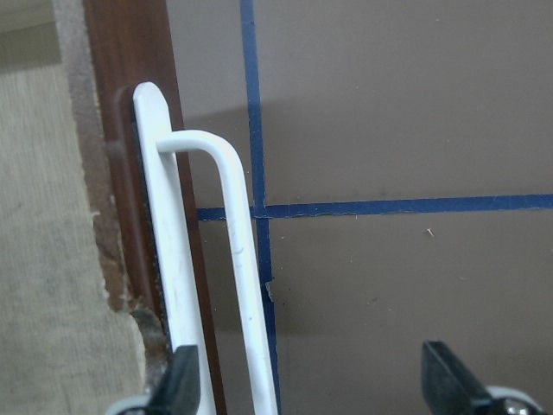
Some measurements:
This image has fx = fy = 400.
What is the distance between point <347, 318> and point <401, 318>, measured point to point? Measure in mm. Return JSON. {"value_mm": 39}
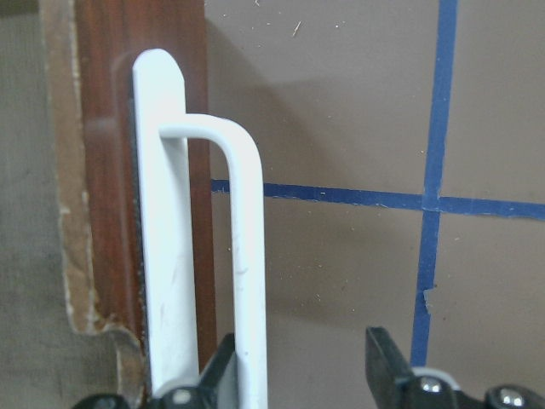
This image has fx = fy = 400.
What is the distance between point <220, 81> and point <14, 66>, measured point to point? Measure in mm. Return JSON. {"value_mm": 141}
